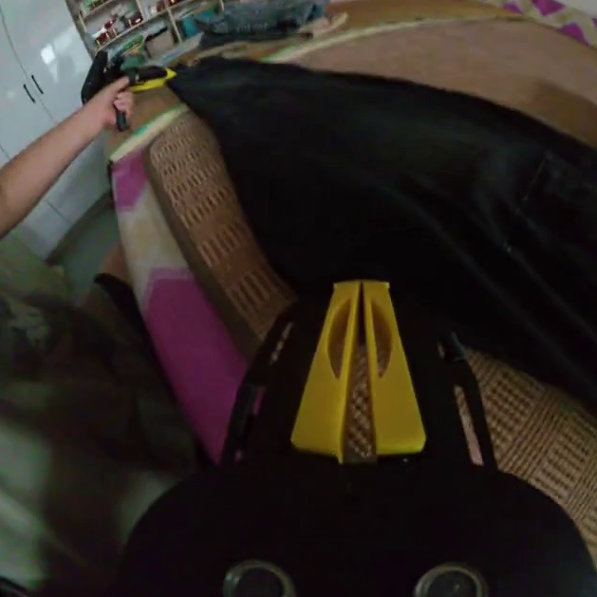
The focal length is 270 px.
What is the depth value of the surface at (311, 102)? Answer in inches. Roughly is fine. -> 14 in, roughly.
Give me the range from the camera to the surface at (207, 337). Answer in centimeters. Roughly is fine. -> The camera is 24 cm from the surface at (207, 337).
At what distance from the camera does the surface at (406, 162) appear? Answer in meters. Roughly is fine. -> The surface at (406, 162) sits about 0.23 m away.
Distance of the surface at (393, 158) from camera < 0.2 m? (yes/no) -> no
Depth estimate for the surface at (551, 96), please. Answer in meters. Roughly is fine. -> Around 0.26 m.
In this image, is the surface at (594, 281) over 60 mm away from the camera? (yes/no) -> yes
